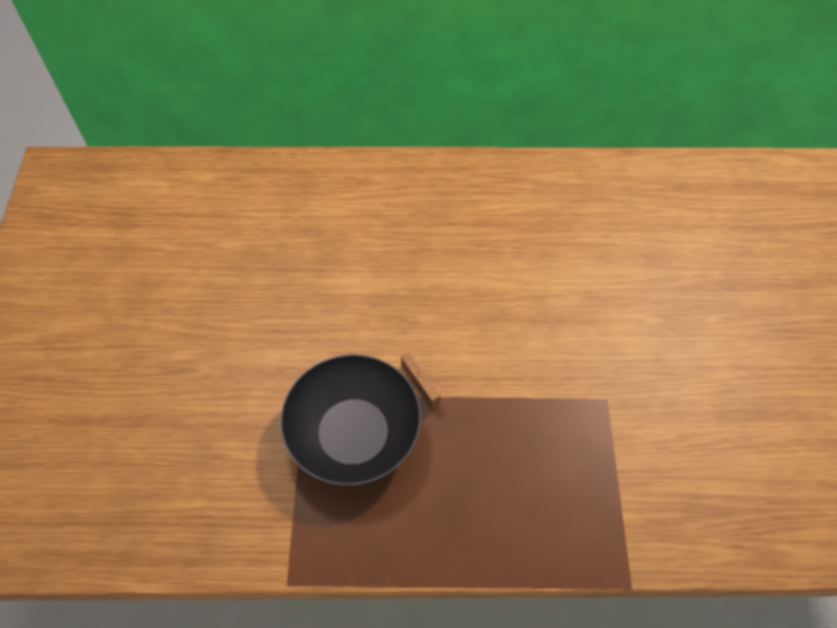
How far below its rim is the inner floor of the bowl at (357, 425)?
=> 0.04 m
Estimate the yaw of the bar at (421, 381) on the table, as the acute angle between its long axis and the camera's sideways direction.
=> 57°
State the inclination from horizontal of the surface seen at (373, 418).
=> 0°
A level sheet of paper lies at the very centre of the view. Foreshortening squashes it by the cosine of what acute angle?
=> 31°
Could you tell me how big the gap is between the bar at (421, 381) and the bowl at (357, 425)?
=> 0.02 m
